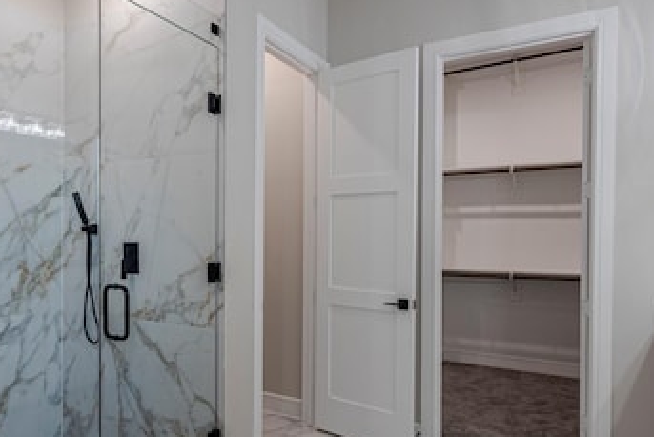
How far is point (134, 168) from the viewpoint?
2.63 meters

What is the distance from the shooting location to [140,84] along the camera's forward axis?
8.65ft

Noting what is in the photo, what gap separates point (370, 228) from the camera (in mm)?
3093

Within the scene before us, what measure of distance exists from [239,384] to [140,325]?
594 mm

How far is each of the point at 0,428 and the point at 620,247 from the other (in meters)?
3.29

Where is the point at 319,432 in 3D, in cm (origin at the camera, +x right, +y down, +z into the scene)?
(-6, 134, 322)

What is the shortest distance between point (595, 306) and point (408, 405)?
3.54 ft

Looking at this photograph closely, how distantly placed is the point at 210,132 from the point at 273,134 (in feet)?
3.75

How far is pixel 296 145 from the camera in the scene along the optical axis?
353 cm

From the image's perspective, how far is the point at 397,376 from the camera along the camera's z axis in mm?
2956

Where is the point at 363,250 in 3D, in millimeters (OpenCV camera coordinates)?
(199, 197, 3113)

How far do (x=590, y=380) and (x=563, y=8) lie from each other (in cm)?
188

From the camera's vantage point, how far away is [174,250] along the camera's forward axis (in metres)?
2.55

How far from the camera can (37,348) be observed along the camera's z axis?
9.19ft

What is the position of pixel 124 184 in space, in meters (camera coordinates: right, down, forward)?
(-1.06, -0.18, 2.65)

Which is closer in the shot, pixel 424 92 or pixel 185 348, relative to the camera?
pixel 185 348

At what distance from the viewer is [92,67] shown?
9.45 ft

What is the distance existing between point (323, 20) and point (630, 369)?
2.60 m

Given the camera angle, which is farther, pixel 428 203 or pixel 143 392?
pixel 428 203

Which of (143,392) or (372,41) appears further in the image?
(372,41)

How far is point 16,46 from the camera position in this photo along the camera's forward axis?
2.75 metres
